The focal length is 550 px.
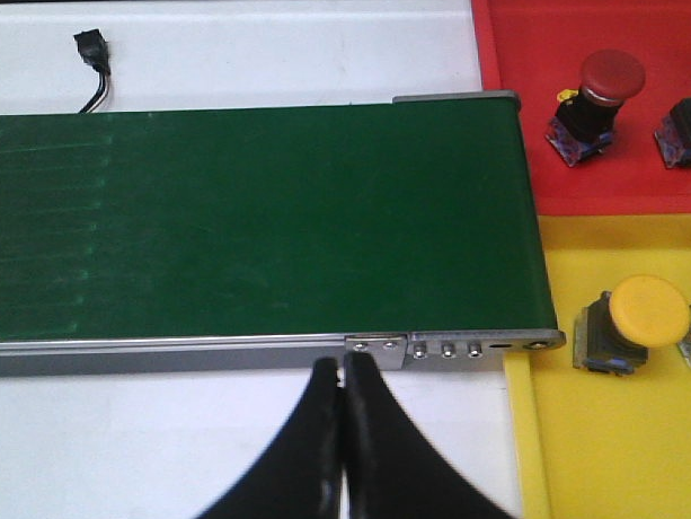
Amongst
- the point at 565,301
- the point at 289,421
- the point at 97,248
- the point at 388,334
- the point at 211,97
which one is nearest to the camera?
the point at 289,421

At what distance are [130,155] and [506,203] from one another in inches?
8.88

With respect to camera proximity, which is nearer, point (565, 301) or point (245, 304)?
point (245, 304)

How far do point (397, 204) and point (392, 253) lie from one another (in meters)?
0.031

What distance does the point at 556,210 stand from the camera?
35.6cm

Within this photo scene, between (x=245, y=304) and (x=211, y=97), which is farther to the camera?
(x=211, y=97)

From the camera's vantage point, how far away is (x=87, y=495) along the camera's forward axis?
324 millimetres

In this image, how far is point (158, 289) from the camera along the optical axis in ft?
0.989

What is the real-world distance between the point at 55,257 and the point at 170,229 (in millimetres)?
64

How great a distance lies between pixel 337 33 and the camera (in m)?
0.466

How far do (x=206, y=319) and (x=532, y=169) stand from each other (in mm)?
255

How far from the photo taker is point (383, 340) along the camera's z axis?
289mm

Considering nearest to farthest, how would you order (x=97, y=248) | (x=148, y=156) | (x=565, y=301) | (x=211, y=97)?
(x=97, y=248) → (x=148, y=156) → (x=565, y=301) → (x=211, y=97)

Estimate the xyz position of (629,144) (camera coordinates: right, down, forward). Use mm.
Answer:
(207, -84, 409)

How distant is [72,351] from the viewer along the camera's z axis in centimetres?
29.7

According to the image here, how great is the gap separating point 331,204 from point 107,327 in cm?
13.8

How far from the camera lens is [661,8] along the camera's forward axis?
0.465 metres

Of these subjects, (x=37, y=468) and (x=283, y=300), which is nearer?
(x=283, y=300)

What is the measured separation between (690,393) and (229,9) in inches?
17.71

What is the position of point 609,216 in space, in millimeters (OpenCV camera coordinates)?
(166, -27, 354)

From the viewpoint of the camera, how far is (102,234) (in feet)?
1.035

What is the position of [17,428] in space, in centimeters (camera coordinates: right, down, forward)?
(-19.9, 10.2, 34.0)

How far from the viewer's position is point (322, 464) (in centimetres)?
7.6
